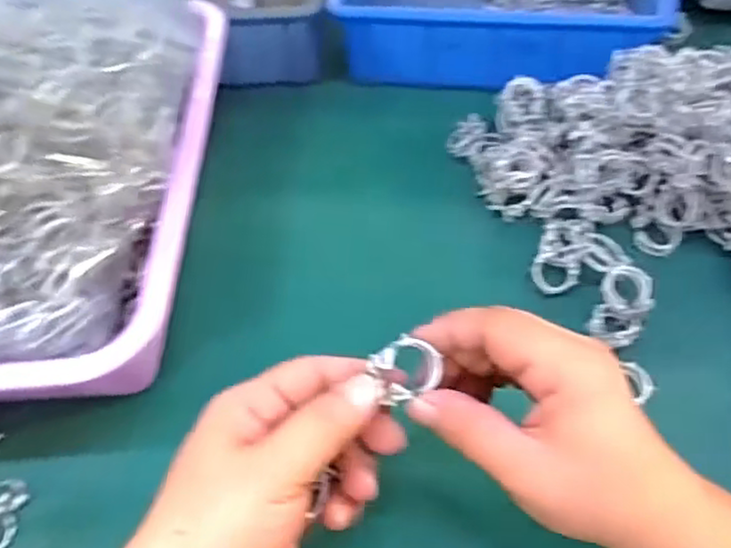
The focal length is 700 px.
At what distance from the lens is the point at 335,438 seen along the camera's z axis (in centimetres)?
26.5

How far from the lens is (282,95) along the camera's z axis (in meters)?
0.564

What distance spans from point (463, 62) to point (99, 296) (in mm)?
299

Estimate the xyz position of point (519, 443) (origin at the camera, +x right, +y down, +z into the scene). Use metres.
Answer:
(0.060, 0.065, 0.270)

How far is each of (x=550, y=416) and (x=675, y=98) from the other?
25.1 cm

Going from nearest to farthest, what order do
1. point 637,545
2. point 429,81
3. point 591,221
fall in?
point 637,545 → point 591,221 → point 429,81

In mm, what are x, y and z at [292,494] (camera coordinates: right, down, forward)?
(-25, 77, 251)

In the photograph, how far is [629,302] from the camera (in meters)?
0.389

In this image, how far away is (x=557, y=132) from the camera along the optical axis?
0.445 m

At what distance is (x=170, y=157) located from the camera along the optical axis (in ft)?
1.287

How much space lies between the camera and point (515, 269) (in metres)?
0.421

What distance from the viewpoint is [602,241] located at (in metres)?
0.416

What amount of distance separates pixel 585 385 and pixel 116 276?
9.78 inches

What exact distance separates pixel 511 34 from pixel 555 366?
307 millimetres

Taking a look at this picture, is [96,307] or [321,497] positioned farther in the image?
[96,307]

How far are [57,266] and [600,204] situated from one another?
0.313 metres

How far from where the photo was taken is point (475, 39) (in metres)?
0.491

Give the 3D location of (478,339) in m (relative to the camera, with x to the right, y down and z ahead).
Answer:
(0.046, 0.026, 0.279)

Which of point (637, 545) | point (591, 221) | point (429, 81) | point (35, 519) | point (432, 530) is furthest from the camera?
point (429, 81)

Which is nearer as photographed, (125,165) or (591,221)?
(125,165)

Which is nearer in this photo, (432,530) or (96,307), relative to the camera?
(432,530)

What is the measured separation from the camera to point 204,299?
448 millimetres

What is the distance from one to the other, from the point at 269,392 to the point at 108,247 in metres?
0.143
